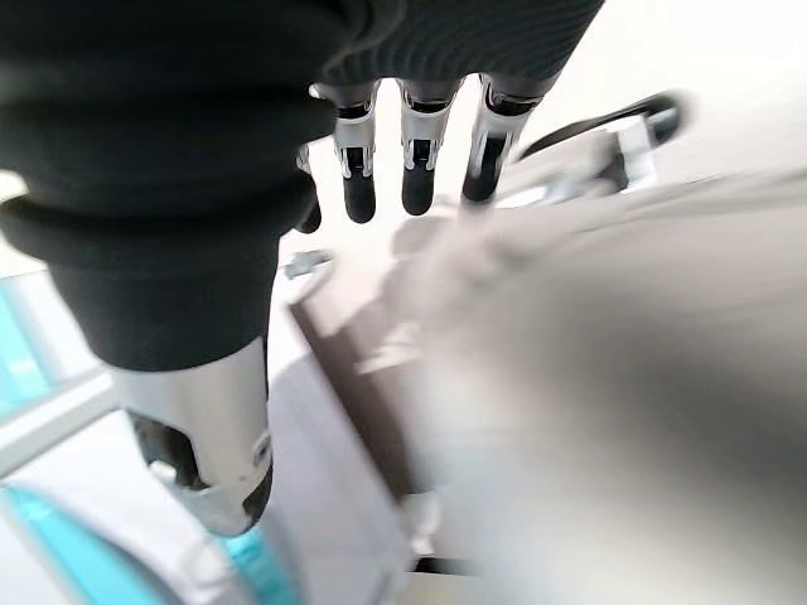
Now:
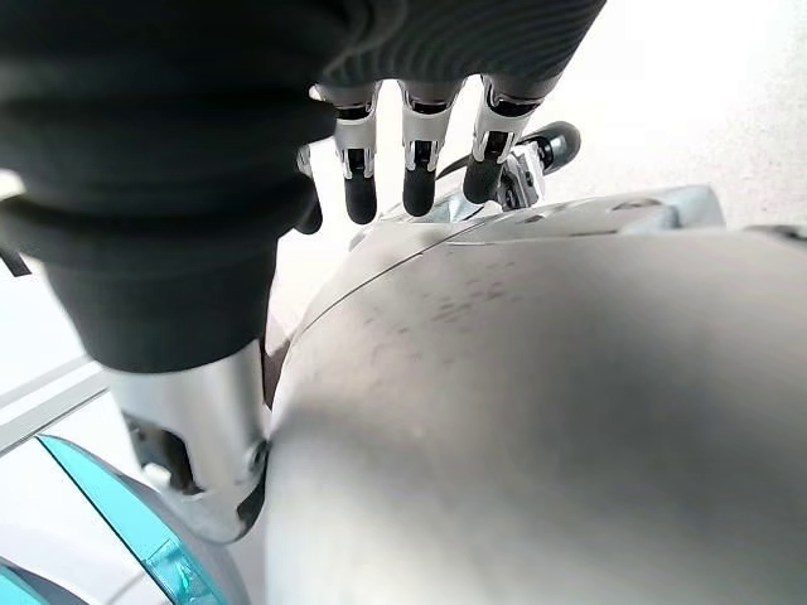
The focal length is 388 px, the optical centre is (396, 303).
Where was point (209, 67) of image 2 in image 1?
on the gripper
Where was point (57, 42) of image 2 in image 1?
on the gripper
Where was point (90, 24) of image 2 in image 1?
on the gripper
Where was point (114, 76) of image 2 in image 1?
on the gripper
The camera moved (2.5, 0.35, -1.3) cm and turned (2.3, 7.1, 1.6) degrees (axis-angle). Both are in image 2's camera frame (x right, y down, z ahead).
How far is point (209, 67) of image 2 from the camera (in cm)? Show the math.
Same point in image 1: it moves with the camera, so can't triangulate
Depth by eye ≈ 4.2 cm
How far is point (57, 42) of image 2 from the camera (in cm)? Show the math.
Same point in image 1: it moves with the camera, so can't triangulate
Depth by eye ≈ 3.6 cm
